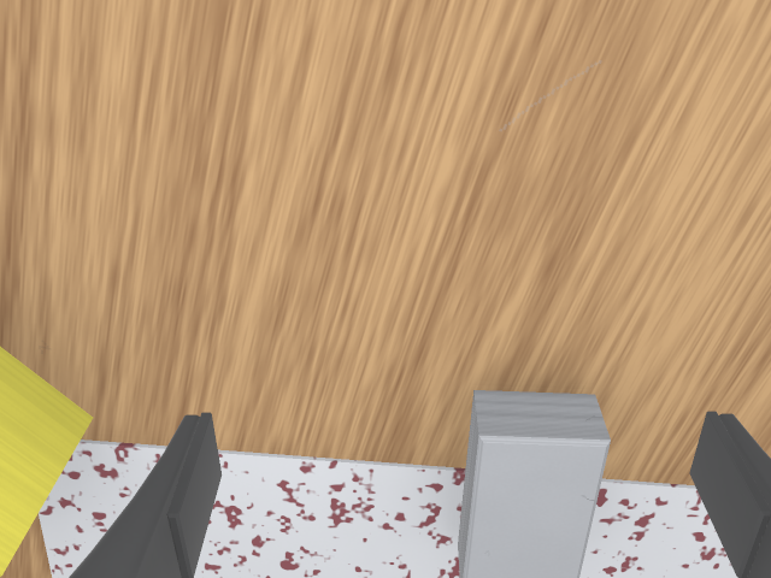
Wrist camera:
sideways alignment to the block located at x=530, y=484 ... Right: 0.9 inches
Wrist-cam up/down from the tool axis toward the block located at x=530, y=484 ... Down
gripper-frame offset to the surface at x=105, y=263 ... Left: 3.1 inches, then up: 0.0 inches, then forward: 2.3 inches
